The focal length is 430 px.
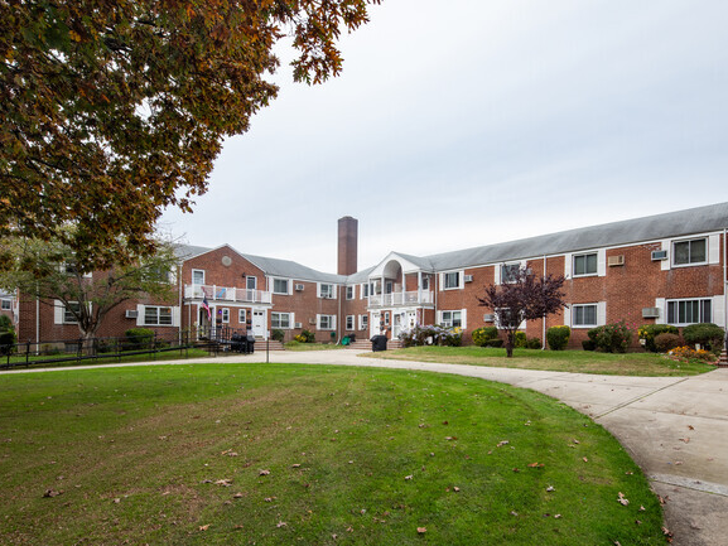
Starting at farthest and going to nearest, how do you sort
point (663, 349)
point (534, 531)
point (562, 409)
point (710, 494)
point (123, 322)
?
point (123, 322)
point (663, 349)
point (562, 409)
point (710, 494)
point (534, 531)

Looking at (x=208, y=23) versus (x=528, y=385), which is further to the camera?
(x=528, y=385)

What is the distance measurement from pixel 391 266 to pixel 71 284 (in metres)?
21.4

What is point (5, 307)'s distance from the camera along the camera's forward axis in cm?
4258

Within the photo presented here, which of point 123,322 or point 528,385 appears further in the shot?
point 123,322

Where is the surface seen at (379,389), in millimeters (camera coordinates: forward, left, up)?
(8978, -328, -2408)

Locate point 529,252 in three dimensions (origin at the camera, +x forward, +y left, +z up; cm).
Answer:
(2607, -1013, 123)

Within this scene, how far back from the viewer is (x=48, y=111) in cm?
529

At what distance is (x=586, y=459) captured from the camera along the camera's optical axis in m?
4.67

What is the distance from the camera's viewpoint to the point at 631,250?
70.3ft

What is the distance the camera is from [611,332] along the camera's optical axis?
791 inches

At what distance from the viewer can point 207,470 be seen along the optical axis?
4483 mm

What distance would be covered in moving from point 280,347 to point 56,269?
43.3ft

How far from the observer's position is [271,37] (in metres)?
6.12

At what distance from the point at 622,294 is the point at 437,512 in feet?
71.8

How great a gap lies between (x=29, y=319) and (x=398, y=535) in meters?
29.2

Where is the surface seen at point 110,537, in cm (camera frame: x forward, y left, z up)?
(319, 181, -190)

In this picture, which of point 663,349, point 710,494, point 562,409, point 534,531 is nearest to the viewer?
point 534,531

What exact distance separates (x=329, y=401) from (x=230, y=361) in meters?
11.8

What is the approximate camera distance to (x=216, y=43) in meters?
5.22

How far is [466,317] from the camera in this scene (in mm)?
28927

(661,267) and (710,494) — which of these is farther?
(661,267)

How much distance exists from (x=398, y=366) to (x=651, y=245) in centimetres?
1471
